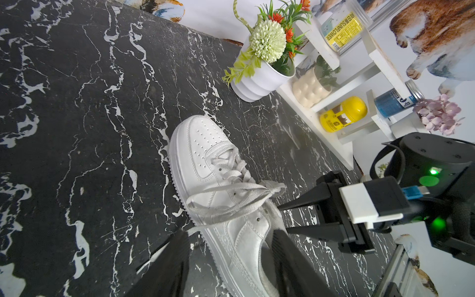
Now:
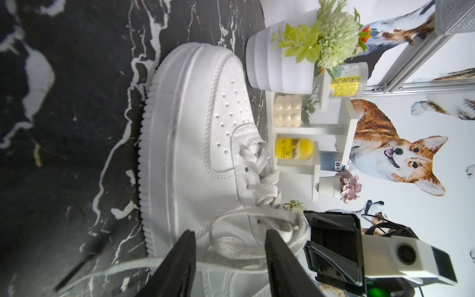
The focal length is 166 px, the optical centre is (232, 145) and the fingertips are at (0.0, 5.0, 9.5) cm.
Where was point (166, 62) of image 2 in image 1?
[170, 142]
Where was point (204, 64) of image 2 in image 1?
[181, 133]
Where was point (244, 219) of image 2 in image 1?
[226, 195]
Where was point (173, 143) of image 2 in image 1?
[181, 175]
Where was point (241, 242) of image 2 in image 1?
[226, 207]
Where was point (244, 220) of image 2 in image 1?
[226, 196]
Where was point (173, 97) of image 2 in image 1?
[175, 156]
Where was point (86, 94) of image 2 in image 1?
[147, 174]
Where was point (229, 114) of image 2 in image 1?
[201, 147]
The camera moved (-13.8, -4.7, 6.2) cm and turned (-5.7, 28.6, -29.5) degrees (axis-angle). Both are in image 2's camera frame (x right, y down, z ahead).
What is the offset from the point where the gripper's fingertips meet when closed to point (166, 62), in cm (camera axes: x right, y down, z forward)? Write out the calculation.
Match in image 1: (170, 142)
Lens distortion: small
With the camera's turn undone = (170, 142) rotated by (5.7, -28.6, 29.5) degrees = (64, 50)
Shift in x = 64 - 166 = -102 px
Pixels from centre = 64 - 232 = -168 px
Depth = (focal length · move right - pixels from centre · move ahead) / shift = (166 · (-13.8) - (-168) · 6.2) / (-102) = (-2290.8 - (-1041.6)) / (-102) = -1249.2 / (-102) = 12.2 cm
Right of the camera ≈ -4.9 cm
Down from the camera ≈ -5.7 cm
From the fingertips = (right, down, depth) - fingertips = (-4.9, -5.7, 12.2) - (0.0, 5.0, 9.5) = (-4.9, -10.7, 2.7) cm
Between the fingers? no
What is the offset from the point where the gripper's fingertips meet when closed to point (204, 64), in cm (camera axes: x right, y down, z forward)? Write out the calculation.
Match in image 1: (181, 133)
Lens distortion: small
With the camera's turn undone = (181, 133) rotated by (5.7, -28.6, 29.5) degrees = (89, 51)
Shift in x = 89 - 204 = -115 px
Pixels from centre = 89 - 232 = -143 px
Depth = (focal length · move right - pixels from centre · move ahead) / shift = (166 · (-13.8) - (-143) · 6.2) / (-115) = (-2290.8 - (-886.6)) / (-115) = -1404.2 / (-115) = 12.2 cm
Right of the camera ≈ -2.0 cm
Down from the camera ≈ -5.5 cm
From the fingertips = (right, down, depth) - fingertips = (-2.0, -5.5, 12.2) - (0.0, 5.0, 9.5) = (-2.0, -10.5, 2.7) cm
Between the fingers? no
